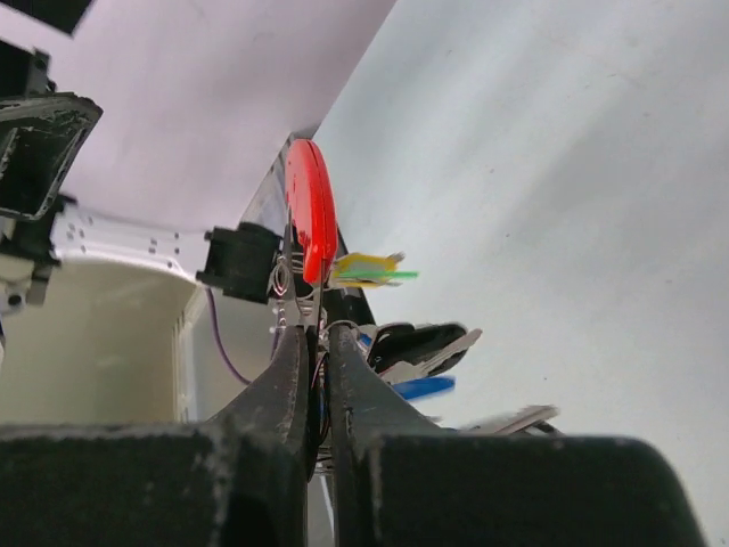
Input: Say which is nearer to the lens: the spot at pixel 238,125 or the spot at pixel 98,227.
Options: the spot at pixel 98,227 | the spot at pixel 238,125
Output: the spot at pixel 98,227
Input: What distance separates the spot at pixel 328,364 from the camera?
Options: 0.04 m | 0.18 m | 0.11 m | 0.06 m
Output: 0.11 m
Input: which one closer to camera, the spot at pixel 469,275 or the spot at pixel 2,213?
Options: the spot at pixel 469,275 | the spot at pixel 2,213
Output: the spot at pixel 2,213
Input: What's nearer the camera in this picture, the spot at pixel 371,27 or the spot at pixel 75,274?
Options: the spot at pixel 75,274 | the spot at pixel 371,27
Output: the spot at pixel 371,27
Input: Distance between the spot at pixel 98,227 and the spot at pixel 238,125 please
Options: 0.32 m | 0.57 m
Output: 0.32 m
Input: How far do you reckon the spot at pixel 75,274 is from the spot at pixel 371,27?
Options: 1.50 m | 0.79 m
Output: 0.79 m
Input: Can you measure the spot at pixel 2,213 to the spot at pixel 328,364?
Options: 0.10 m | 0.22 m
Output: 0.22 m
